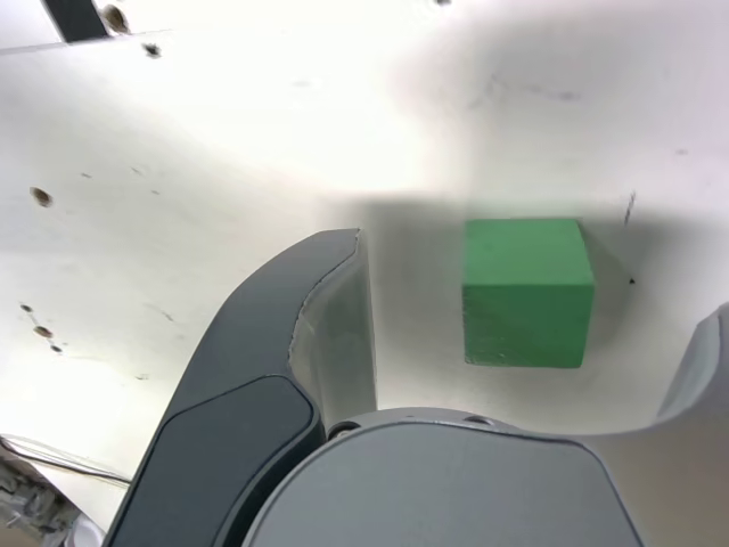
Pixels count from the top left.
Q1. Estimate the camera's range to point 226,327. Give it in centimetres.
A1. 8.7 cm

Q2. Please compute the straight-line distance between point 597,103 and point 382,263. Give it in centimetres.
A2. 9.9 cm

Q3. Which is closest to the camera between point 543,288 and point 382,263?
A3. point 543,288

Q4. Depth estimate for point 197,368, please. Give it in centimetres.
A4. 7.9 cm

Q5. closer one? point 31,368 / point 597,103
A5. point 597,103

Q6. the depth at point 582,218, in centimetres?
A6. 16.2 cm

